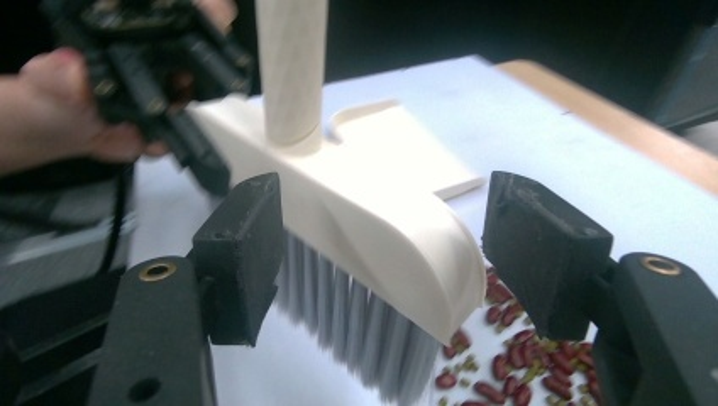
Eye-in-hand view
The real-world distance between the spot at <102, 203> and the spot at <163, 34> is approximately 52.4 in.
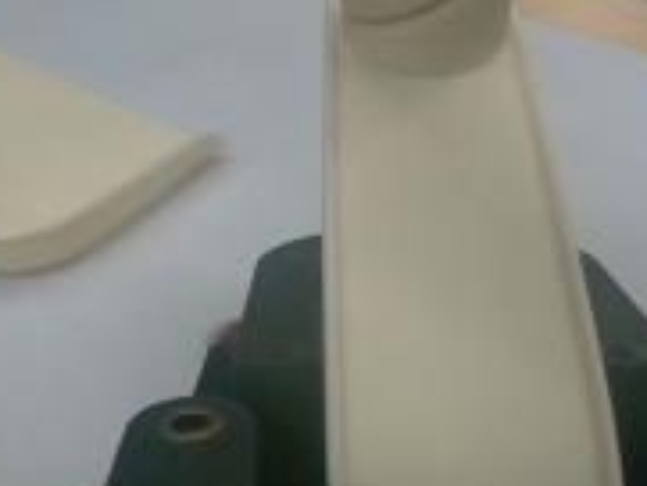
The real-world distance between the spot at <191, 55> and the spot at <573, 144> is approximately 7.3 in.
